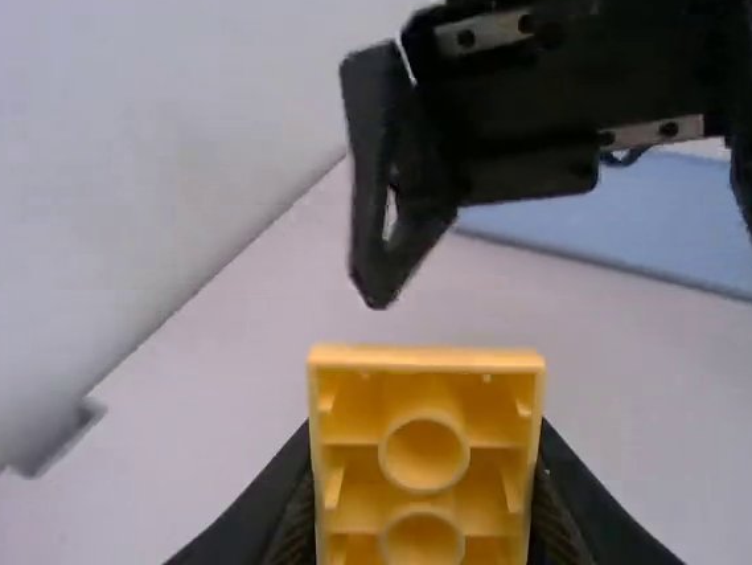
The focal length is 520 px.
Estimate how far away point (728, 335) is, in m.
0.467
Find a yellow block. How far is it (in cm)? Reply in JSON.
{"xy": [426, 432], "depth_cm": 7.1}
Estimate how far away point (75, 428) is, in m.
0.414
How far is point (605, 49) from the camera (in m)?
0.148
